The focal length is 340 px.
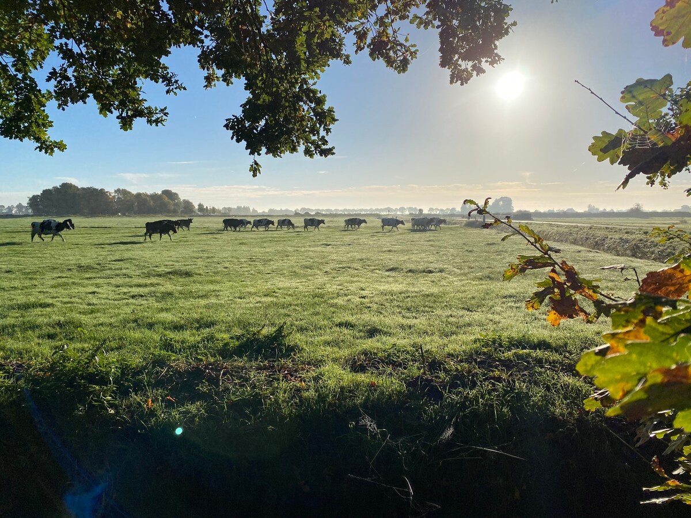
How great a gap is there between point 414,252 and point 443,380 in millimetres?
18048

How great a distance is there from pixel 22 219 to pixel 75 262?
75103mm

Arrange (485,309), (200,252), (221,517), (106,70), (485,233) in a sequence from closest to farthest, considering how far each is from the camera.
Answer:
(221,517), (106,70), (485,309), (200,252), (485,233)

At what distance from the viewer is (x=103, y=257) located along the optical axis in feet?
59.8

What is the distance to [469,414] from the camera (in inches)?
133

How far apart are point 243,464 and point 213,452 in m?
0.32

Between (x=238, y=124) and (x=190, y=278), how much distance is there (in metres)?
8.83

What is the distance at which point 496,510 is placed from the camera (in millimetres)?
2812

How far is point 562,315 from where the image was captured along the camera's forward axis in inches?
78.7

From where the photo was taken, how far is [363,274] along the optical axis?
540 inches

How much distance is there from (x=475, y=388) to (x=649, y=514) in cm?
156

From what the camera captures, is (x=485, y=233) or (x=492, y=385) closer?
(x=492, y=385)

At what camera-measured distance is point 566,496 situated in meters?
2.84

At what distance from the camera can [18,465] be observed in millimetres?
3205

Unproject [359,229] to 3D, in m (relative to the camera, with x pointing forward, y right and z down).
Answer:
(49.50, 2.08, -4.38)

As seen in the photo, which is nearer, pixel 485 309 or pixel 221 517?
pixel 221 517

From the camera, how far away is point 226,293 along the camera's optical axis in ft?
33.3

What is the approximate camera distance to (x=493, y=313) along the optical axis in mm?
7770

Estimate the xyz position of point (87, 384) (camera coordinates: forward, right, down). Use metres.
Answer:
(3.88, -2.98, 1.45)

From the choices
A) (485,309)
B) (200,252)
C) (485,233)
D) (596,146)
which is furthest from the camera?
(485,233)

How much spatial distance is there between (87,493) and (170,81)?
22.6 ft

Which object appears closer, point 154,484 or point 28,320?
point 154,484

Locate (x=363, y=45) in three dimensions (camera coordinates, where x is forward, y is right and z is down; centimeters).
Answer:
(692, 37, -440)
